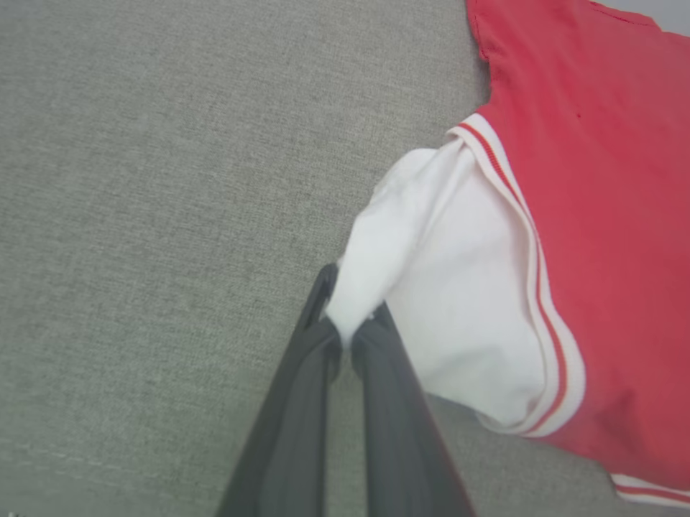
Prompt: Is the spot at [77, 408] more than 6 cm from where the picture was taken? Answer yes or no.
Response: yes

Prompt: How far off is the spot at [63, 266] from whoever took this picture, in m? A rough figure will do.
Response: around 0.14 m

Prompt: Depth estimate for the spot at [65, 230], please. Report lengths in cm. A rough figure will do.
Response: around 14 cm

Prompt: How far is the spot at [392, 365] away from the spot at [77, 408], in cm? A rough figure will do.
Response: around 12 cm

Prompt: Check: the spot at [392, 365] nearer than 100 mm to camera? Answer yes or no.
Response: yes

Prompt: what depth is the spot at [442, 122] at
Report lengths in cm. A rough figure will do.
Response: around 19 cm

